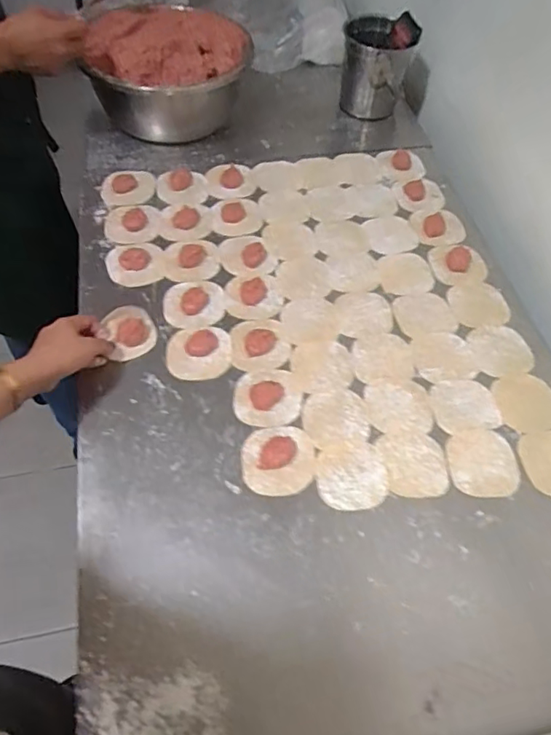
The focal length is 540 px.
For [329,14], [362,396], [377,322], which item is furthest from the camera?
[329,14]

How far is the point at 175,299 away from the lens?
725mm

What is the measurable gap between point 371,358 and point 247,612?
0.334 m

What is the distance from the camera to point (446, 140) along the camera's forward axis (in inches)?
41.06

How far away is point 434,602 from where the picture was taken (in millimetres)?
534

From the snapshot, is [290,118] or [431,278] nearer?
[431,278]

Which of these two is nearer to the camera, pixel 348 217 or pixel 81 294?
pixel 81 294

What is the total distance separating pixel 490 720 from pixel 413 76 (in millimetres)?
910

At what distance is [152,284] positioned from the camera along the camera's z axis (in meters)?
0.742

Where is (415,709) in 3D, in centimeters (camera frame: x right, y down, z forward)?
(12.3, 30.1, 48.2)

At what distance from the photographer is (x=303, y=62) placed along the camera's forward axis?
1.021 metres

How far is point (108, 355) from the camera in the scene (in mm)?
657

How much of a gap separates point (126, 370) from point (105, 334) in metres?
0.054

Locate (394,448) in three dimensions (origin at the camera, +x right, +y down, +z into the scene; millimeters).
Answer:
(136, 92, 619)

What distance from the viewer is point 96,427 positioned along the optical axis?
2.042 ft

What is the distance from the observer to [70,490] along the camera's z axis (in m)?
1.408

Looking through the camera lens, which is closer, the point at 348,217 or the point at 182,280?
the point at 182,280

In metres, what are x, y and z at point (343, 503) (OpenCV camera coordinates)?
(0.073, 0.146, 0.582)

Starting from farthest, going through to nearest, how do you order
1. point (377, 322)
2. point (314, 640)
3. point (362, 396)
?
1. point (377, 322)
2. point (362, 396)
3. point (314, 640)

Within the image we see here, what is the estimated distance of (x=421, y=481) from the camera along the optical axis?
0.598 metres

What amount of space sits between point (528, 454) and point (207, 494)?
369mm

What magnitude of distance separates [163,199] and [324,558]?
0.575m

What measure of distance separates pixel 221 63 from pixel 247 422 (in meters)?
0.632
